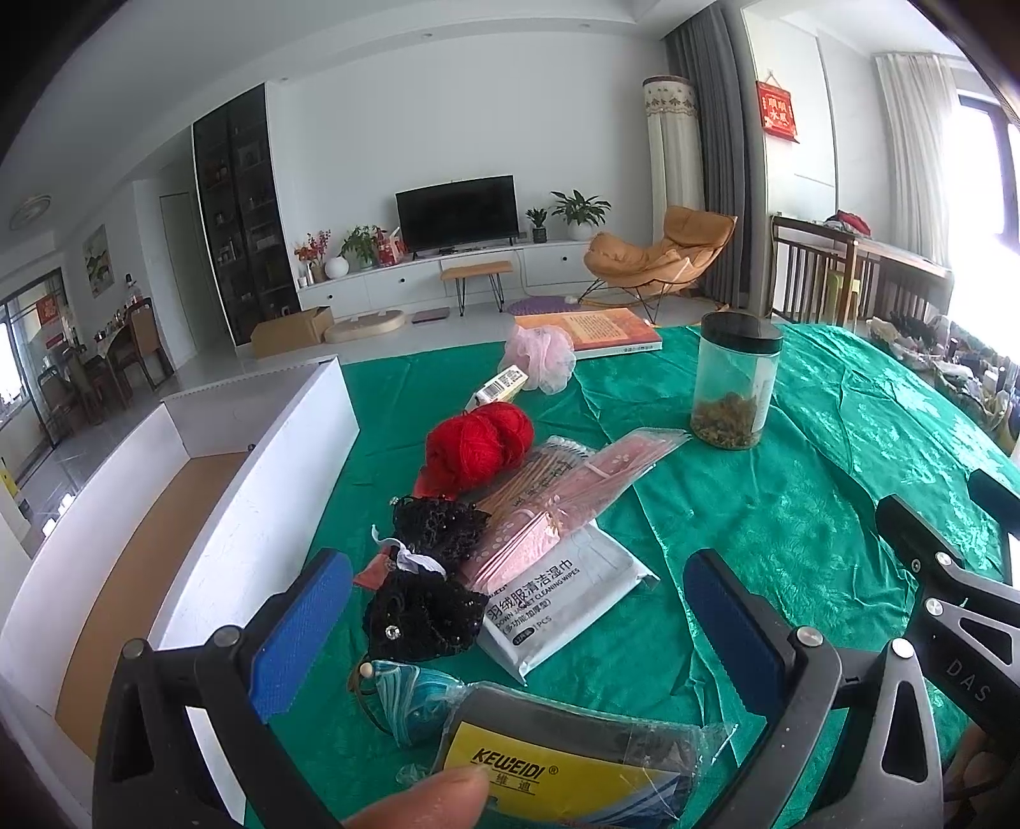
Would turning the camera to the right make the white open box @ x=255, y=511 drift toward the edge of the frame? Yes
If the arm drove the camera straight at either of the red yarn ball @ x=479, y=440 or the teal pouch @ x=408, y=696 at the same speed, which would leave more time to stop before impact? The red yarn ball
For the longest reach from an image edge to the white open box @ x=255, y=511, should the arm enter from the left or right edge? Right
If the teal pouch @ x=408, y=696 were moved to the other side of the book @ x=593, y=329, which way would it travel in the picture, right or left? Right
